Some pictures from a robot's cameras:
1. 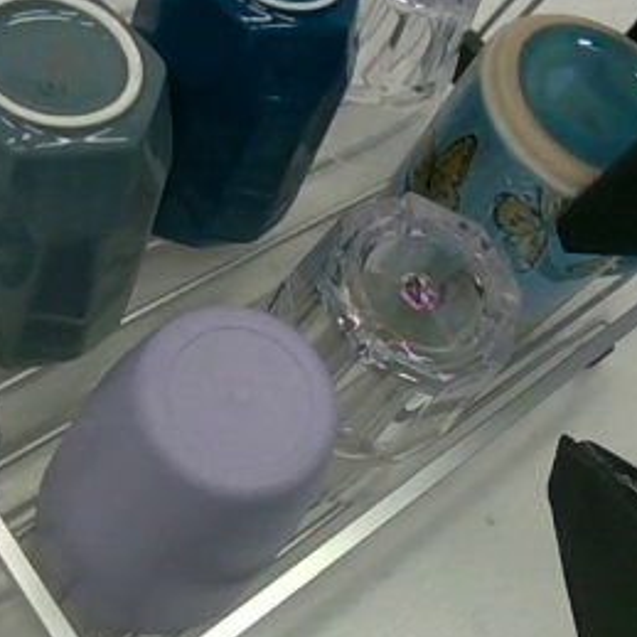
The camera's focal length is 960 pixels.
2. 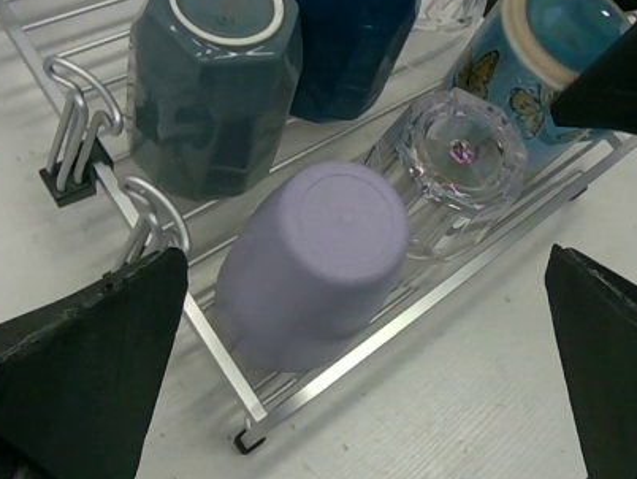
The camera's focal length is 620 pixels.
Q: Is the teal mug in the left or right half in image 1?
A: right
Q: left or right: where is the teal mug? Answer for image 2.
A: right
